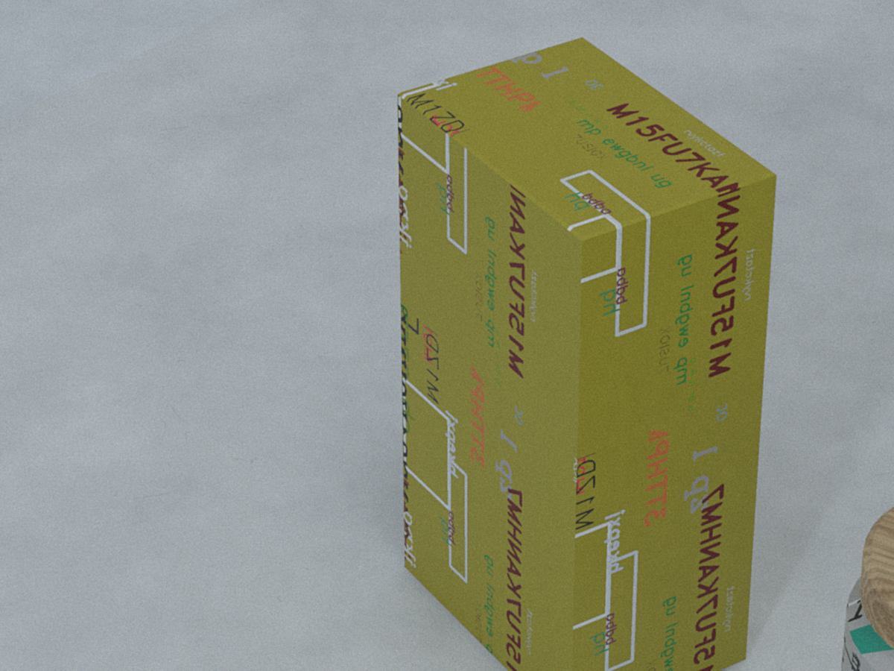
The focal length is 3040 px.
Q: I need to know which is nearer the camera, pixel (x=33, y=365) or the box at (x=581, y=364). Use a full sentence.
A: Of pixel (x=33, y=365) and the box at (x=581, y=364), the lower depth value goes to the box at (x=581, y=364).
Q: what is distance between the box at (x=581, y=364) and pixel (x=436, y=350)
Measure in mm. Use a full sentence.
A: The real-world distance between the box at (x=581, y=364) and pixel (x=436, y=350) is approximately 80 mm.
Q: Compare the depth of pixel (x=436, y=350) and pixel (x=766, y=394). Which is farther? Use a full sentence.
A: Between pixel (x=436, y=350) and pixel (x=766, y=394), the greater distance from the camera belongs to pixel (x=766, y=394).
Q: Pixel (x=162, y=20) — depth (mm)? Use a full sentence.
A: In this image, the depth of pixel (x=162, y=20) is roughly 2557 mm.
Q: If you measured straight from pixel (x=766, y=394) to pixel (x=358, y=443) with a ruler, what would you get (mm)? Use a full sentence.
A: Between pixel (x=766, y=394) and pixel (x=358, y=443), the distance is 137 mm.
Q: Where along the depth axis is pixel (x=358, y=443), counting from the camera (mm)? Use a full sentence.
A: As far as I can tell, pixel (x=358, y=443) is 985 mm from the camera.
Q: pixel (x=723, y=206) or pixel (x=791, y=328) nearer to camera
Use a full sentence.
A: In this photo, of pixel (x=723, y=206) and pixel (x=791, y=328), the one closer to the camera is pixel (x=723, y=206).
